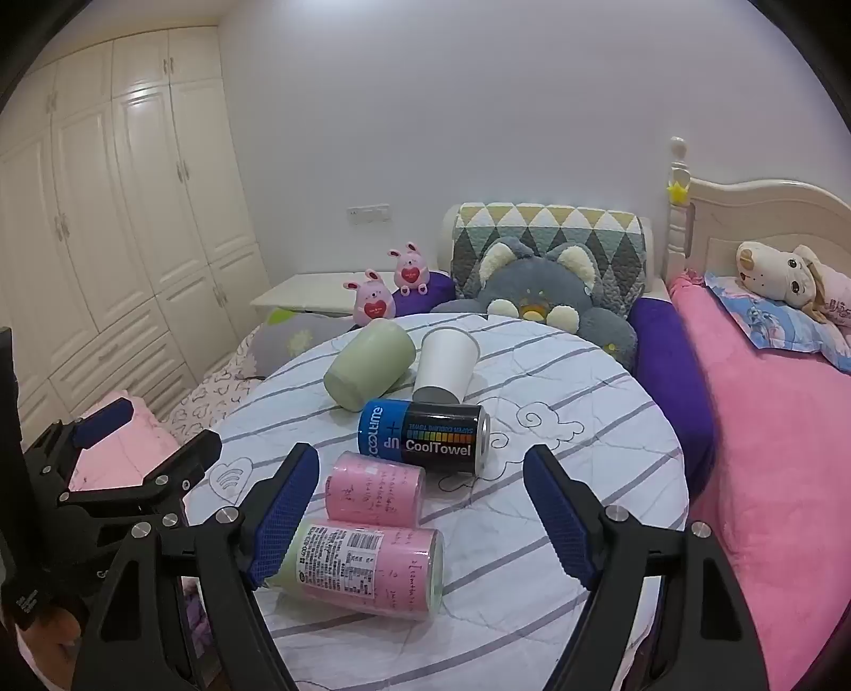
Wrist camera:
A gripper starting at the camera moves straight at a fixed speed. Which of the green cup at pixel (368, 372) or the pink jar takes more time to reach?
The green cup.

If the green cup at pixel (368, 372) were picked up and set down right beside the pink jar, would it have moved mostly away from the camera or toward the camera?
Toward the camera.

